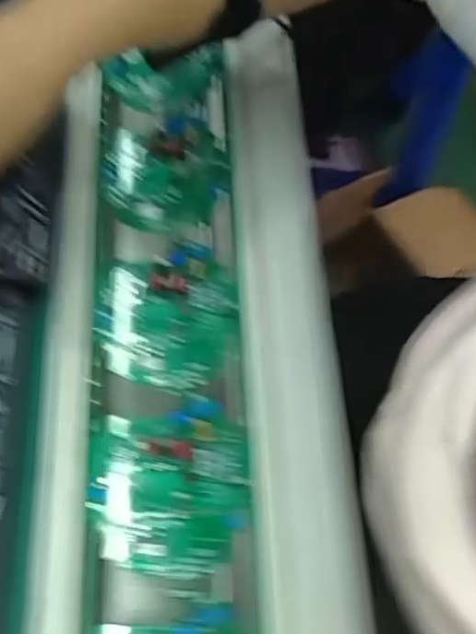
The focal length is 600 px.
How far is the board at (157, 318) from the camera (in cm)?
36.6
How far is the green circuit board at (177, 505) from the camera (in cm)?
32.5
